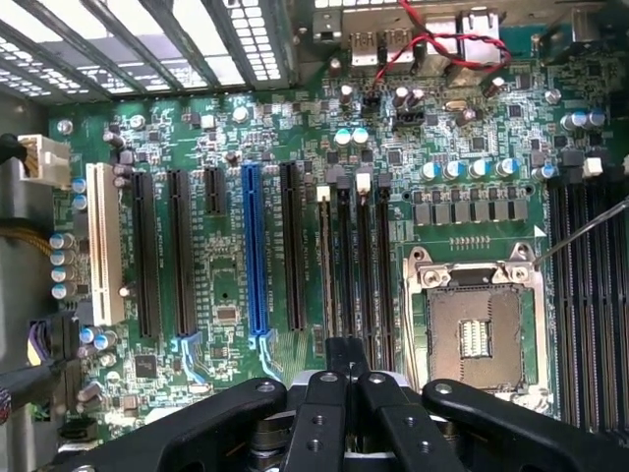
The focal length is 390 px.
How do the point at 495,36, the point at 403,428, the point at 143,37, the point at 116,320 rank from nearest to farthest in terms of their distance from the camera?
the point at 403,428 → the point at 143,37 → the point at 495,36 → the point at 116,320

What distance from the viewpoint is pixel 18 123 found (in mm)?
206

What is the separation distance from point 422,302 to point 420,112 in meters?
0.101

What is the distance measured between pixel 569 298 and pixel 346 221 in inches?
4.98

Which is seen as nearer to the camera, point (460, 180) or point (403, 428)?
point (403, 428)

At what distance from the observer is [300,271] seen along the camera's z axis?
0.206 meters

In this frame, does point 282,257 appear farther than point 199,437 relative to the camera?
Yes

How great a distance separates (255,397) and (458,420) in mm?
52

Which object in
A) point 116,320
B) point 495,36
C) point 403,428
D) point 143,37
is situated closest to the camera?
point 403,428

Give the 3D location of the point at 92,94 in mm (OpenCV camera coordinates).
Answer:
(-120, -79, 208)

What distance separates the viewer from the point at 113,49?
0.164 meters

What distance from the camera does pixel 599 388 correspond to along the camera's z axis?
20.7 cm

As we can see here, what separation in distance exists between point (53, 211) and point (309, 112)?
155 mm

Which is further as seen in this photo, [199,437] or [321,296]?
[321,296]

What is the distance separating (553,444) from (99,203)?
0.696ft

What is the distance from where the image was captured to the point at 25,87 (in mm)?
193

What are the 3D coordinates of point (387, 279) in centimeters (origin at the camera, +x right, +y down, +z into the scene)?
(3.9, 2.1, 20.6)

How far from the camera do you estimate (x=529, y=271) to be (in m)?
0.206

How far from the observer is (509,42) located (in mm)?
201

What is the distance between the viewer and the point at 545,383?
0.681 feet

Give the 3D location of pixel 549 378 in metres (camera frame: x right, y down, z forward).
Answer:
(0.128, 0.075, 0.208)

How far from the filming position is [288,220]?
0.665ft

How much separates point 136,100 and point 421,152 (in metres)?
0.162
